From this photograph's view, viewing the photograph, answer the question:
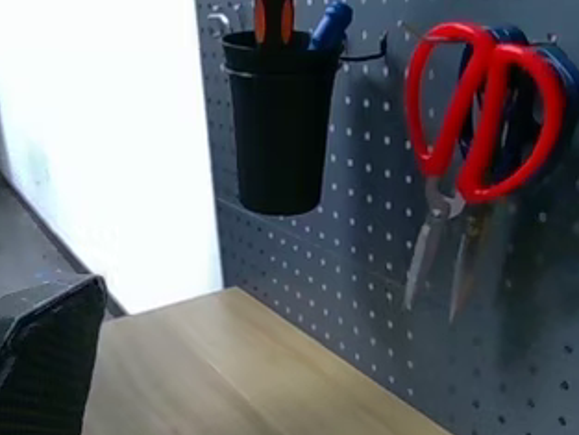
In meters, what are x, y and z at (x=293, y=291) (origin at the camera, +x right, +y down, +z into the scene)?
(0.003, 0.073, 0.710)

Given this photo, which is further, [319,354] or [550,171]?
[319,354]

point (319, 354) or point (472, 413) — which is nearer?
point (472, 413)

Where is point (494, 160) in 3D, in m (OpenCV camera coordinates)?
(0.105, -0.029, 0.377)

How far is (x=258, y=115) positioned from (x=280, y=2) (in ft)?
0.250

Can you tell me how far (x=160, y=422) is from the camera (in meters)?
0.562

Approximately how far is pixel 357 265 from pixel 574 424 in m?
0.222

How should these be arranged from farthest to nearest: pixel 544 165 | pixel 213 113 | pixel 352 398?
1. pixel 213 113
2. pixel 352 398
3. pixel 544 165

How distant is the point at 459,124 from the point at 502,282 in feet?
0.374

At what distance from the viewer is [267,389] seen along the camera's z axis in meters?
0.600

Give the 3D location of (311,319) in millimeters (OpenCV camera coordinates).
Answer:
(21, 96, 685)

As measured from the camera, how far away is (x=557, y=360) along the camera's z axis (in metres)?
0.417

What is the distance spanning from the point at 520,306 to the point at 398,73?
16.8 cm

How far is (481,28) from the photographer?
1.158ft

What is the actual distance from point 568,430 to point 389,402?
174 mm

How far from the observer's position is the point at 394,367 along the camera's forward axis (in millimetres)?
575

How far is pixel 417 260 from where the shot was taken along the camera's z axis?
1.557 feet

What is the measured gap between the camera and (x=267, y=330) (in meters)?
0.702

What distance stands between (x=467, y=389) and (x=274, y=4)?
28.4cm

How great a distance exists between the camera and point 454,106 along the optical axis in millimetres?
373

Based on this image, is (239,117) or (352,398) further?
(352,398)

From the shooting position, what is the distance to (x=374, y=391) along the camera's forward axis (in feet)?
1.931

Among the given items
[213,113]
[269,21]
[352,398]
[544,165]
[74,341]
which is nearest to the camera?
[74,341]
